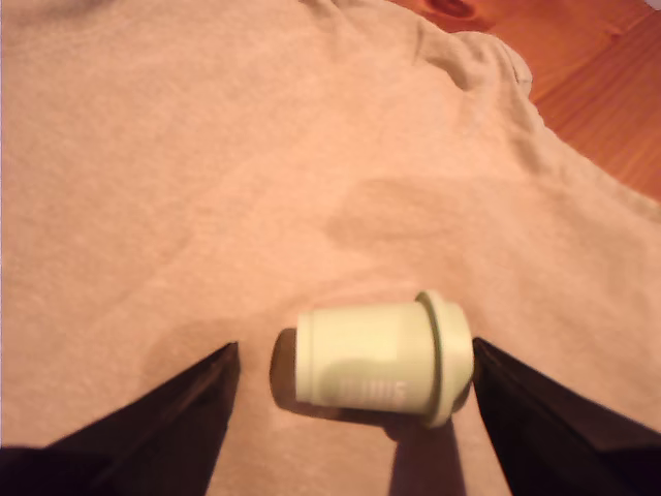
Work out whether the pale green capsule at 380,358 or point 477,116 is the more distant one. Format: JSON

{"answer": "point 477,116"}

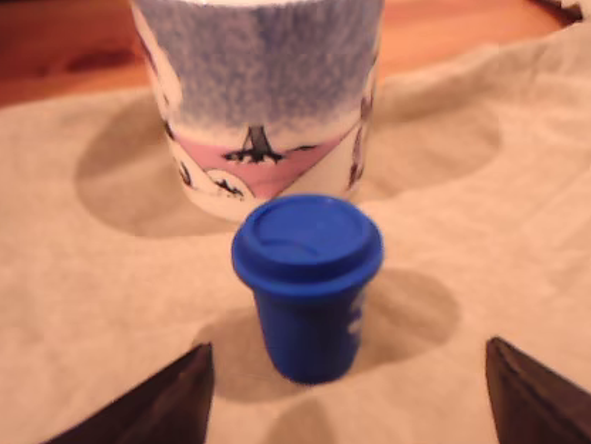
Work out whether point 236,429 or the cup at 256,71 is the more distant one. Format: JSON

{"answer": "cup at 256,71"}

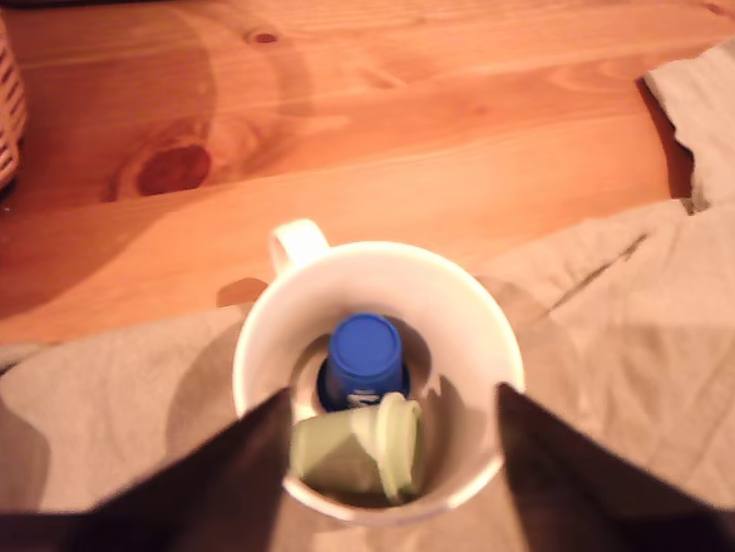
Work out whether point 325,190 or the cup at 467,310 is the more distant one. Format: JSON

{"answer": "point 325,190"}

